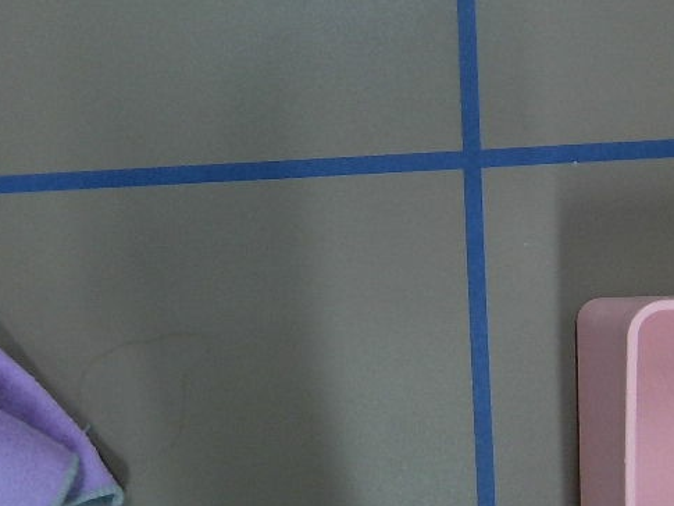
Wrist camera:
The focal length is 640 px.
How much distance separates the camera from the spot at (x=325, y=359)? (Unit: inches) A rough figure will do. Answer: 14 inches.
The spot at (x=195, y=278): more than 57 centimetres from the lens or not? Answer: No.
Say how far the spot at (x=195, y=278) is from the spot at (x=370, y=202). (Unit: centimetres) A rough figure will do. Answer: 11 centimetres.
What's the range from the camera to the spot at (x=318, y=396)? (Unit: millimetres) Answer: 365 millimetres.
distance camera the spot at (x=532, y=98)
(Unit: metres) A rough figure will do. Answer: 0.35 metres.
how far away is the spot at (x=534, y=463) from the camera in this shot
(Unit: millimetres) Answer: 355 millimetres.
